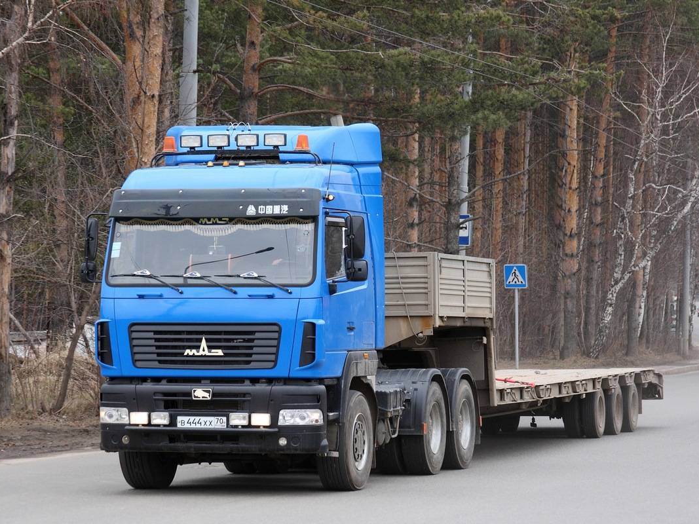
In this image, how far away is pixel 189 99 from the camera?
17.8 m

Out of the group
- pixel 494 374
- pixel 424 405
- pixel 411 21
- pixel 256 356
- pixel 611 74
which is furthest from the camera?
pixel 611 74

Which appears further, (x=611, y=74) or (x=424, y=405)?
(x=611, y=74)

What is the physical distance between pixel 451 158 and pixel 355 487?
19.5 meters

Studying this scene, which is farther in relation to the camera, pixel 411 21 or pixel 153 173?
pixel 411 21

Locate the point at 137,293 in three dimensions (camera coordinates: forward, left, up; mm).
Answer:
(10586, 1928, -283)

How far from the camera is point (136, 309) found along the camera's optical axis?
10.6 m

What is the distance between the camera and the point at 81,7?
16968 millimetres

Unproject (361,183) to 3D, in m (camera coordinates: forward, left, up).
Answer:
(12.00, -0.13, 0.81)

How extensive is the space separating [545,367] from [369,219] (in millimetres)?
22897

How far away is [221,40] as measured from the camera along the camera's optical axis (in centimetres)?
2821

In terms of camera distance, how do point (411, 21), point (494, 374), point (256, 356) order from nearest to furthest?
point (256, 356) → point (494, 374) → point (411, 21)

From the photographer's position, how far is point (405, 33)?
25580 mm

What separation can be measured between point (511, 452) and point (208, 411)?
20.7 ft

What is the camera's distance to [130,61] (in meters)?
18.6

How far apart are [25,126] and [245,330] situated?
1149 cm

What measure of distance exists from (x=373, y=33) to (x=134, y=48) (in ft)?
27.3

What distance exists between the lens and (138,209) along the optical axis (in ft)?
35.7

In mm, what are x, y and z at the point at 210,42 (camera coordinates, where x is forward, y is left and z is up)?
(27882, 3320, 5254)

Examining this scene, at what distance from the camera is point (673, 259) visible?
58271 mm

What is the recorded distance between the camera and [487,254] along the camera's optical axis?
4338cm

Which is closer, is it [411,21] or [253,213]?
[253,213]

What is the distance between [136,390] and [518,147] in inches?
1434
